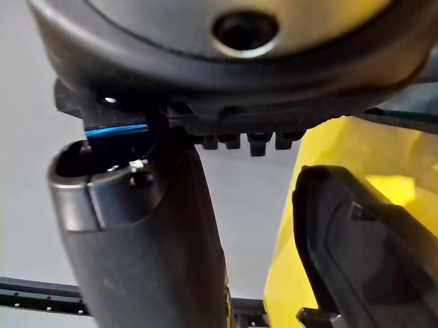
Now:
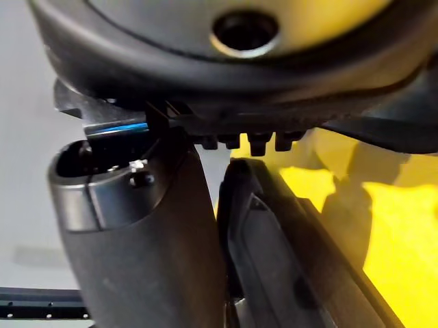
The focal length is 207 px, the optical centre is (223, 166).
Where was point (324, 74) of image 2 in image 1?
on the gripper
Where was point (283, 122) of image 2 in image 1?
on the gripper
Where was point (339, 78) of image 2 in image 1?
on the gripper
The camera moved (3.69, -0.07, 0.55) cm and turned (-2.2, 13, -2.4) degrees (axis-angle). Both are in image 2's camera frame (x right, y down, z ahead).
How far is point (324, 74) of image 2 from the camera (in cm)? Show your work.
Match in image 1: it moves with the camera, so can't triangulate
Depth by eye ~ 5.0 cm
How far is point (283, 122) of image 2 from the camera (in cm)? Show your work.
Match in image 1: it moves with the camera, so can't triangulate
Depth by eye ~ 7.8 cm
